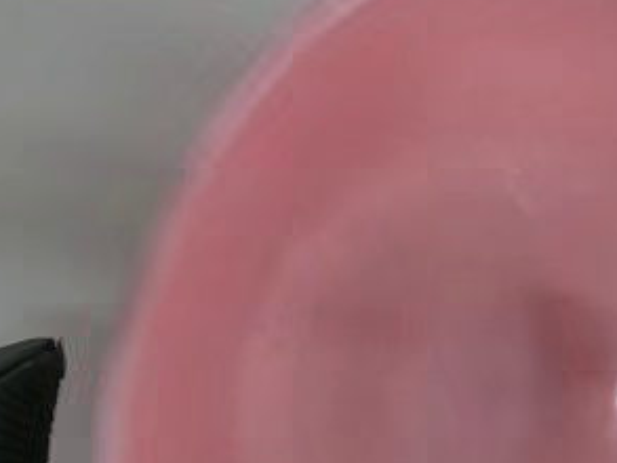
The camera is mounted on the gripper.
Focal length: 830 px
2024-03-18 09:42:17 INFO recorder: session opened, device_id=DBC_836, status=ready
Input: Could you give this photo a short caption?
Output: A blurry close-up of a rounded pink object against a grey background.
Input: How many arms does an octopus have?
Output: An octopus has eight arms.
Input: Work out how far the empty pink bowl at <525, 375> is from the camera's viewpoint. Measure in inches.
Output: 5.5
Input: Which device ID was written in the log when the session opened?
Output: The device ID in the log is DBC_836.
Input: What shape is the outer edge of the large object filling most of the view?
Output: Its outer edge is a smooth, rounded curve, like part of a circle.
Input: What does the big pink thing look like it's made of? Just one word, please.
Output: Plastic
